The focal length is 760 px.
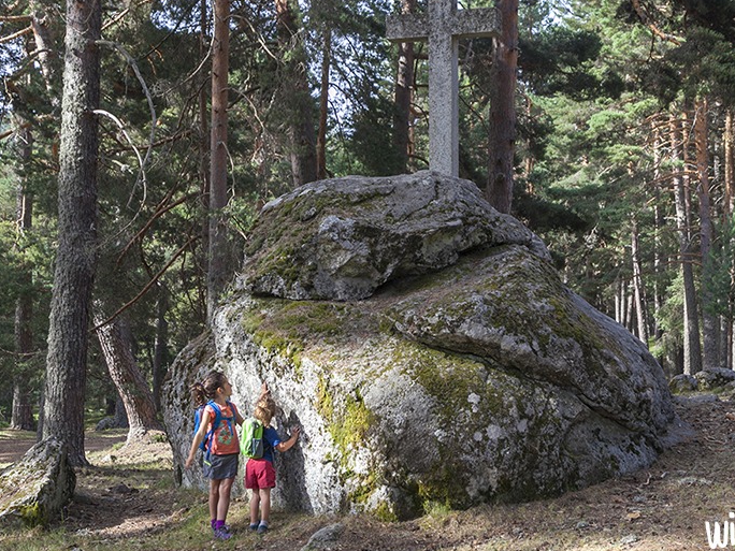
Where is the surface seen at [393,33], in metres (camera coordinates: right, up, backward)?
(0.37, 3.37, -10.50)

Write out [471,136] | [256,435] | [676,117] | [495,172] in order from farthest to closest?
[676,117]
[471,136]
[495,172]
[256,435]

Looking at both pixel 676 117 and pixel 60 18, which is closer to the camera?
pixel 60 18

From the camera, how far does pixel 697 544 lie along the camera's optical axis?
4.51 metres

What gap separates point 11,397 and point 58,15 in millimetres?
31051

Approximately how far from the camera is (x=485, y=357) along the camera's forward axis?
6.44 meters

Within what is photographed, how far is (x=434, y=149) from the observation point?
9.94 meters

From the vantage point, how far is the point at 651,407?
6.97 metres

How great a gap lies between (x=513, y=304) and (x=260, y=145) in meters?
10.4

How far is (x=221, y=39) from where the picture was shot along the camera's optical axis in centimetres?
1069

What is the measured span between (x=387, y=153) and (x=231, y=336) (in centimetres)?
675

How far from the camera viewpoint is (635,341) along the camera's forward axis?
8007mm

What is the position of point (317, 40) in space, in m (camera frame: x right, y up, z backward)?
(-0.74, 3.51, -11.29)

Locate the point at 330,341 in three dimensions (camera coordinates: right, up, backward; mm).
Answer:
(-325, -580, -6754)

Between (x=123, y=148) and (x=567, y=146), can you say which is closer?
(x=123, y=148)

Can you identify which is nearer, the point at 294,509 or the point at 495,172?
the point at 294,509

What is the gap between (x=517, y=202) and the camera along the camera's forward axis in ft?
54.8

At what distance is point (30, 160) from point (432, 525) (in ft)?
38.0

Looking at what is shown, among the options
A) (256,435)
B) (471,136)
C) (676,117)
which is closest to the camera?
(256,435)

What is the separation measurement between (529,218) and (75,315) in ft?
33.8

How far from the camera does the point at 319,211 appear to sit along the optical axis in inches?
322

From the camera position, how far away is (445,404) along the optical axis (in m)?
5.96

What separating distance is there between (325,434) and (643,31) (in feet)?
59.6
